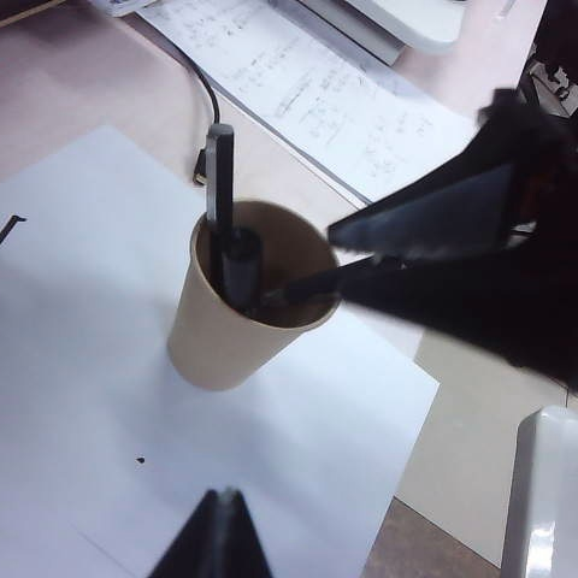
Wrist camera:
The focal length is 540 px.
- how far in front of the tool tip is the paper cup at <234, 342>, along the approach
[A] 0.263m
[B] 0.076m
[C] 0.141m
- C
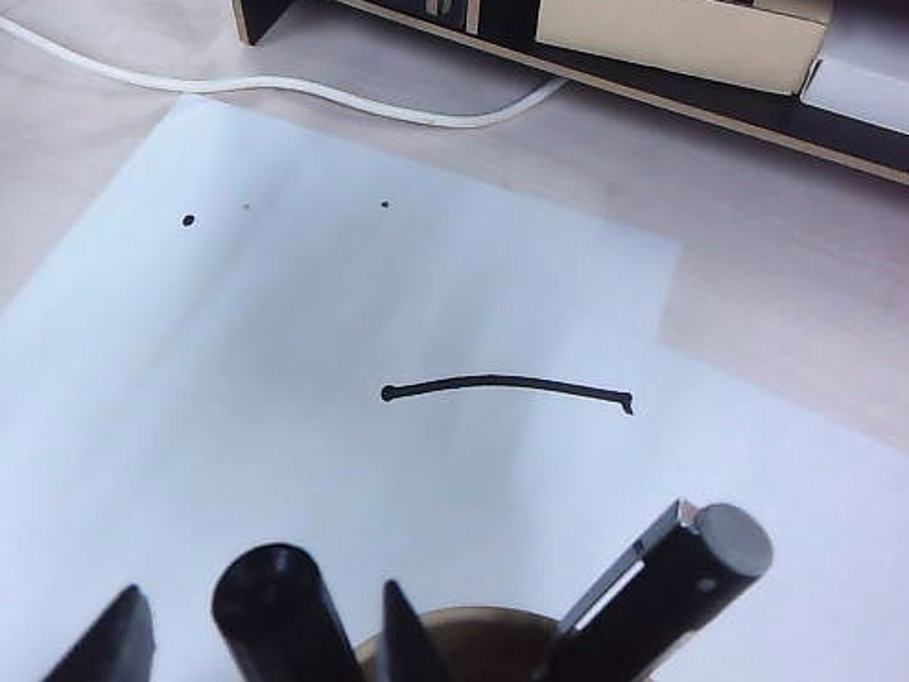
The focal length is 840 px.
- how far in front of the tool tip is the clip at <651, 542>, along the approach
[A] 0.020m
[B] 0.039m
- A
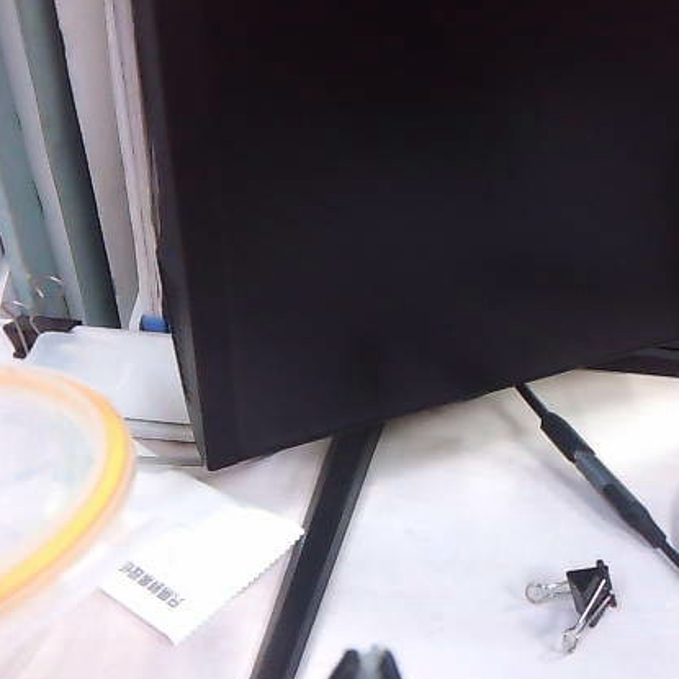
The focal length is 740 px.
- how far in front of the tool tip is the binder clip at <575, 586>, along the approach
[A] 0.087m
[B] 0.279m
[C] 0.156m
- C
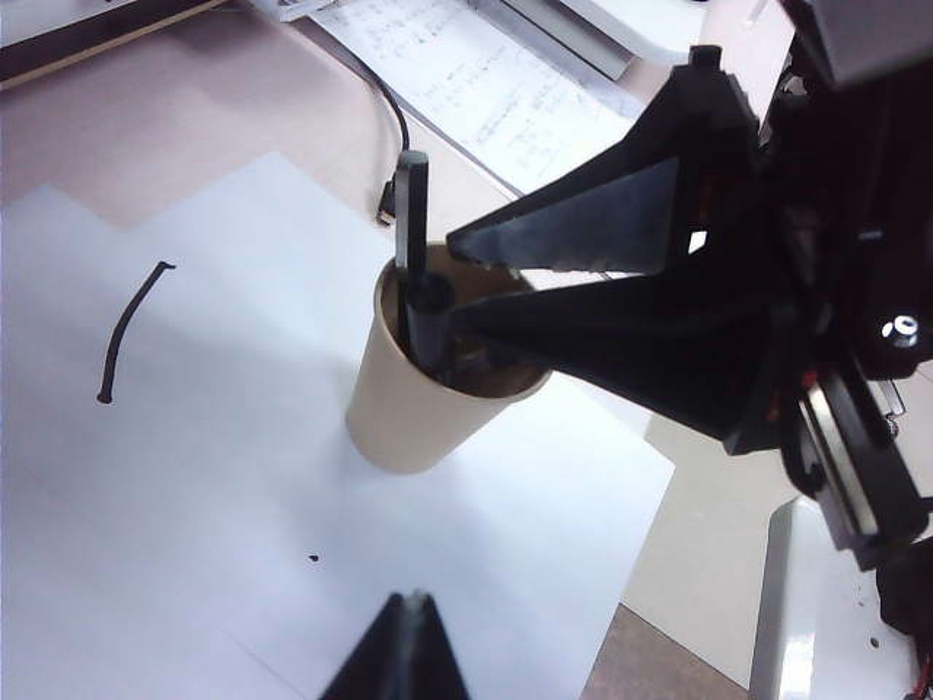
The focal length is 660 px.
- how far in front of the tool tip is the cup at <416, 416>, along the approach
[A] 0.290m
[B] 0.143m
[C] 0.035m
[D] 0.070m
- B
